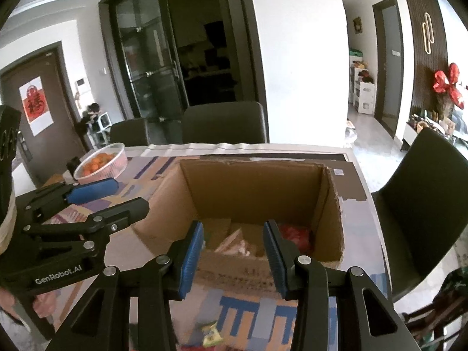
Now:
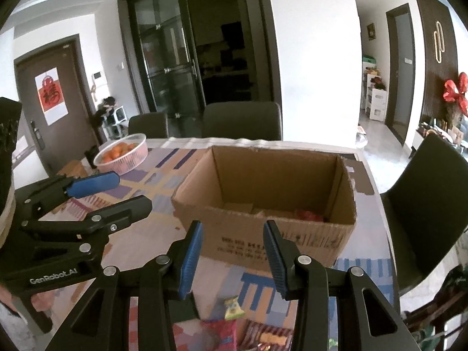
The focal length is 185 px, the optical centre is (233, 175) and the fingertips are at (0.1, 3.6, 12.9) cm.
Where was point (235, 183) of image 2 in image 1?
[210, 196]
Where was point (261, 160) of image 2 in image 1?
[237, 172]
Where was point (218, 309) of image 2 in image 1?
[197, 334]
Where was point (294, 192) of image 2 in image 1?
[275, 206]
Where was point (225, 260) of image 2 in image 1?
[202, 283]
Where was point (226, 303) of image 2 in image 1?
[203, 329]
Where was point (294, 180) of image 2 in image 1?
[274, 193]
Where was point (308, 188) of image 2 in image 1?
[290, 201]
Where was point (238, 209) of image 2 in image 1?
[214, 226]
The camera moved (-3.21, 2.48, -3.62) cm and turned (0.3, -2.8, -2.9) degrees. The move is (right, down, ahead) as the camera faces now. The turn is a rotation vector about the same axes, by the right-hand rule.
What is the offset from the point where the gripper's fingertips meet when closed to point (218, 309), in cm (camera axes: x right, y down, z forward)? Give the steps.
In image 1: (197, 334)
Lens distortion: too large to triangulate
Depth ≈ 22.9 cm
Right of the camera ≈ -2.2 cm
Down from the camera ≈ 20.6 cm
Offset = (right, down, depth) - fingertips = (-2.2, 20.6, 22.9) - (0.1, 3.6, 12.9) = (-2.3, 17.0, 10.0) cm
Between the fingers? no
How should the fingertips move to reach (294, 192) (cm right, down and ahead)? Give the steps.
In image 1: (275, 206)
Lens distortion: small
Without the rotation = (275, 206) rotated by (-0.3, 2.8, 2.9) degrees = (283, 210)
Parallax in y = 210 - 192 = 18 px
Pixels from centre = 210 - 175 = 35 px
Depth = (focal length × move down - pixels from centre × move ahead) / parallax = (185 × 2.48 - 35 × (-3.62)) / 18 = (458.8 - (-126.7)) / 18 = 585.5 / 18 = 32.5 cm
Right of the camera ≈ 11.3 cm
Down from the camera ≈ 3.1 cm
Offset = (right, down, depth) - fingertips = (11.3, 3.1, 32.5) - (0.1, 3.6, 12.9) = (11.2, -0.5, 19.6) cm
Between the fingers? no
